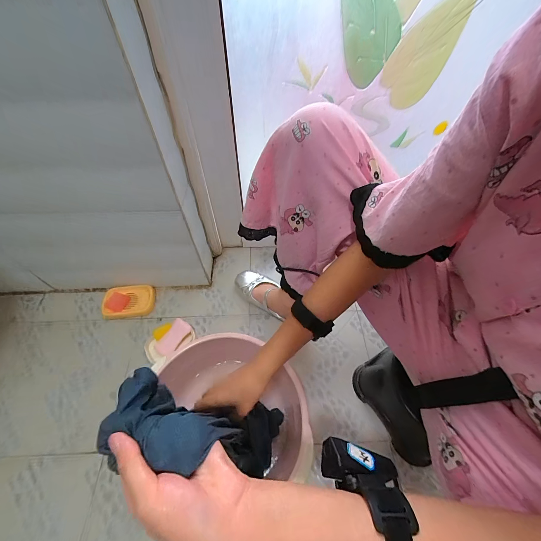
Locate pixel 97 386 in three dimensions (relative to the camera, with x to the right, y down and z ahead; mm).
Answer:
(-413, 278, 599)

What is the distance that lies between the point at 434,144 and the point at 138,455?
70.7 centimetres

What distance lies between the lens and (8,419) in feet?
1.811

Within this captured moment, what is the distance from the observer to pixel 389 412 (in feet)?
1.675

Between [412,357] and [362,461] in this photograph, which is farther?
[412,357]

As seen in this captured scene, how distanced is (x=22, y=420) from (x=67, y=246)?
1.295 feet

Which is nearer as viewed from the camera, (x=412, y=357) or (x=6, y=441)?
(x=412, y=357)

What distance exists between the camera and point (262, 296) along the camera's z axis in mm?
671

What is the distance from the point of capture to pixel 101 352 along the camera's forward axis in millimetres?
644

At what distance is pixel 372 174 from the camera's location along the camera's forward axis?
33.5 cm

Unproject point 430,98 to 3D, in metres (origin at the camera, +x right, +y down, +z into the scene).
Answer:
(0.302, -0.324, 0.473)

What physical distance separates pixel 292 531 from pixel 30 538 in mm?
592

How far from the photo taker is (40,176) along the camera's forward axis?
42.9 centimetres

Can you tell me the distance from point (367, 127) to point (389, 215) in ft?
1.041

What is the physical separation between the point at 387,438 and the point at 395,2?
76.3 cm

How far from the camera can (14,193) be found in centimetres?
45.3

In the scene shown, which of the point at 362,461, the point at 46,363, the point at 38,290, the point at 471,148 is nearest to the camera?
the point at 471,148

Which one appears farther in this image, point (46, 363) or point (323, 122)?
point (46, 363)

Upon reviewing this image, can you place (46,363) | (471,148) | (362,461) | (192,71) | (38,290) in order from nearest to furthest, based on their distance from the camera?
(471,148), (362,461), (192,71), (46,363), (38,290)

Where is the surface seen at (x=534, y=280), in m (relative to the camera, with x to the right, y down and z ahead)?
(0.212, 0.008, 0.201)

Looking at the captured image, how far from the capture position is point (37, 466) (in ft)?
1.670

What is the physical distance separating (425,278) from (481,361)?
116 millimetres

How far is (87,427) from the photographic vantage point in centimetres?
55.1
